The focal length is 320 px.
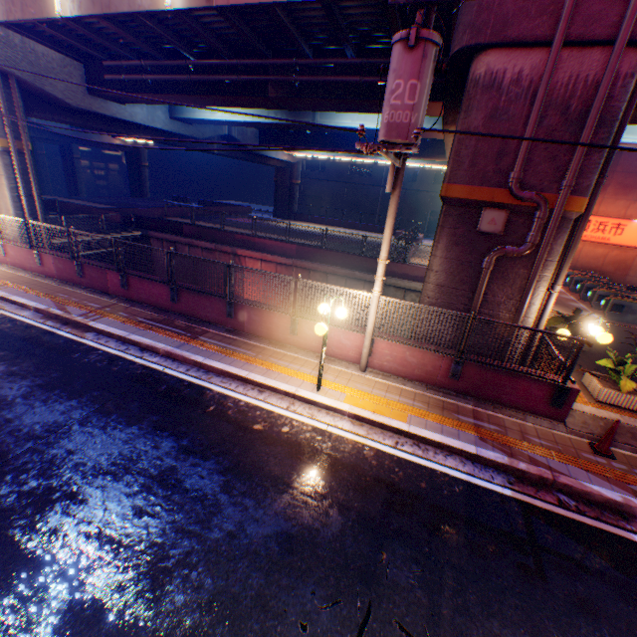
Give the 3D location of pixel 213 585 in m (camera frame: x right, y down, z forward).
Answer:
(-1.35, 3.44, 4.10)

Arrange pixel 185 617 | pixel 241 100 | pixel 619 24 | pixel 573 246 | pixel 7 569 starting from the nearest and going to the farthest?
1. pixel 185 617
2. pixel 7 569
3. pixel 619 24
4. pixel 573 246
5. pixel 241 100

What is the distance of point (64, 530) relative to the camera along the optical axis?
4.51 meters

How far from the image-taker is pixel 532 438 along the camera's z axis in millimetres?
7141

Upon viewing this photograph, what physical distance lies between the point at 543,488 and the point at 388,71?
27.3 feet

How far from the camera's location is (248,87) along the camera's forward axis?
13.4 metres

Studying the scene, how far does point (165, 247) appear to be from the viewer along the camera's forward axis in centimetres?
2408

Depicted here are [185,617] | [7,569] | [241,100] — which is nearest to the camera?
[185,617]

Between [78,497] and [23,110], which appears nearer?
[78,497]

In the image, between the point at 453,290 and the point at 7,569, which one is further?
the point at 453,290

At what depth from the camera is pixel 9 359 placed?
806 centimetres

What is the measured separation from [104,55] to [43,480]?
18.8 meters

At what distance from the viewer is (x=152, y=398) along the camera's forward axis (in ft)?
24.0

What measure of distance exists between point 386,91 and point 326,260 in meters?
14.2

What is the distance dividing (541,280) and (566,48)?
4.97 metres

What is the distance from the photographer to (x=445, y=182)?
8.39m

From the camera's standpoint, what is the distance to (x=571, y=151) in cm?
719

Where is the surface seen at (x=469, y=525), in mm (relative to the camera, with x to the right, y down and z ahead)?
(2493, 3414, 5266)

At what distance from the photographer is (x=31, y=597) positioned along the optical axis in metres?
3.79

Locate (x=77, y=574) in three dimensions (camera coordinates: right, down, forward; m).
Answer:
(-3.07, 3.26, 4.05)

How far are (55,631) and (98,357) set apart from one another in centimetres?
635

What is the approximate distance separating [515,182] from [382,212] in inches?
1755

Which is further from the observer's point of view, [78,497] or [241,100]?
[241,100]
